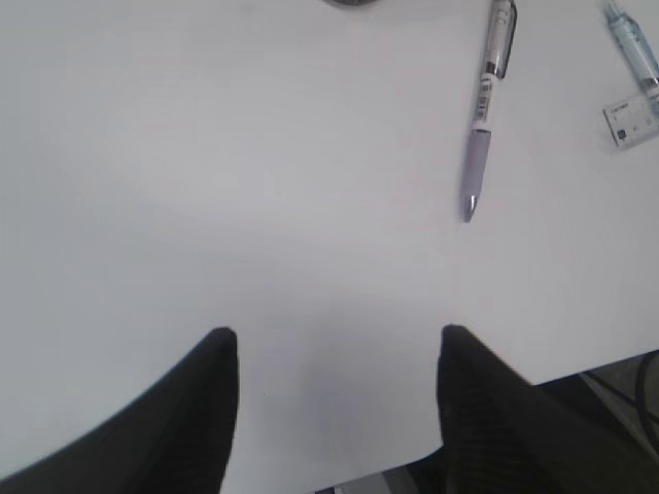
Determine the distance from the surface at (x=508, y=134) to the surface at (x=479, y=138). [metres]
They're about 0.021 m apart.
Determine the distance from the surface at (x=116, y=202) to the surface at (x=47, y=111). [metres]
They're about 0.057 m apart.
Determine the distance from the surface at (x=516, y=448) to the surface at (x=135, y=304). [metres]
They're about 0.234 m apart.
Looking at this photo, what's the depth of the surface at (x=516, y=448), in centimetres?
Roughly 7.6 cm from the viewpoint.
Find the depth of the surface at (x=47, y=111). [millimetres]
About 262 mm.
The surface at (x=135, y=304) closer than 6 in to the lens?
nope
